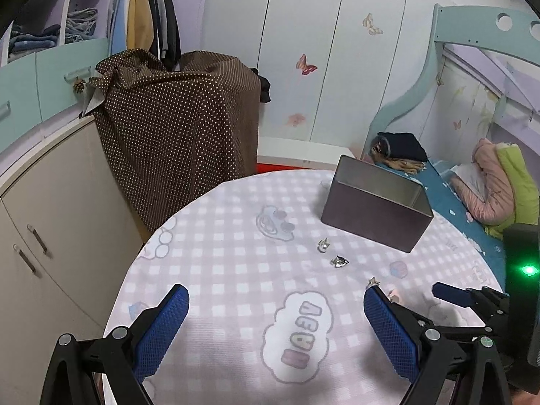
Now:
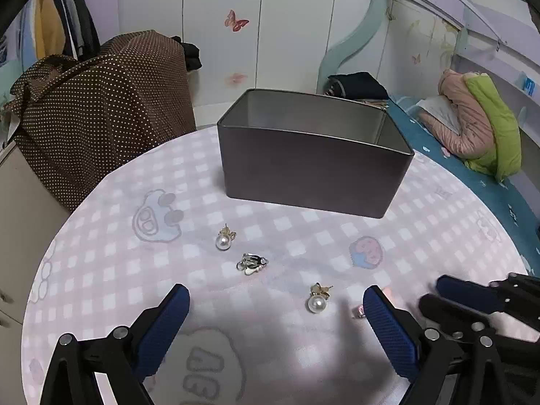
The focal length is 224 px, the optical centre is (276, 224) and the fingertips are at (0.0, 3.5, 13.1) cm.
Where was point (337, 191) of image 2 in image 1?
[387, 232]
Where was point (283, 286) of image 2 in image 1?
[354, 277]
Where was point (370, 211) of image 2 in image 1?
[402, 248]
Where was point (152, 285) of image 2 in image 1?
[276, 263]
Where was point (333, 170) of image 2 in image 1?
[388, 219]
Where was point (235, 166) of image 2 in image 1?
[334, 205]
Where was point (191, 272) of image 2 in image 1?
[302, 260]
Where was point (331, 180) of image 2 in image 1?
[385, 225]
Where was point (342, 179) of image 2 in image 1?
[391, 225]
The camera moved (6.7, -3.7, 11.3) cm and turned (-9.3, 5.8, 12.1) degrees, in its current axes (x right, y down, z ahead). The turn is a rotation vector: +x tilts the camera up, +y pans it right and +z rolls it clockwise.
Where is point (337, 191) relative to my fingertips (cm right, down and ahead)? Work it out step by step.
Match in image 1: (387, 232)
Lens distortion: too large to triangulate
Depth ~ 16.8 cm
Right of the camera = (x - centre x) * depth / focal length = (337 - 276) * 16.8 / 224 = 4.6 cm
Down from the camera = (y - centre y) * depth / focal length = (191 - 224) * 16.8 / 224 = -2.5 cm
From the fingertips = (right, down, depth) - fingertips = (4.6, -2.5, 16.8) - (0.0, 3.5, 13.1) = (4.6, -6.0, 3.7) cm
Between the fingers? no
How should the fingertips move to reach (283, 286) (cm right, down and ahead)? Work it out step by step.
Match in image 1: (354, 277)
Lens distortion: small
With the camera's turn undone = (354, 277) rotated by (9.3, -5.8, -12.1) degrees = (333, 225)
Shift in y = 225 - 286 = -61 px
Pixels from centre = 225 - 224 = 1 px
Depth = (focal length * move down - pixels from centre * move ahead) / shift = (224 * (-3.7) - 1 * 11.3) / (-61) = (-828.8 - 11.3) / (-61) = -840.1 / (-61) = 13.8 cm
Right of the camera ~ 0.4 cm
Down from the camera ~ 4.0 cm
From the fingertips = (right, down, depth) - fingertips = (0.4, 4.0, 13.8) - (0.0, 3.5, 13.1) = (0.4, 0.5, 0.7) cm
Between the fingers? maybe
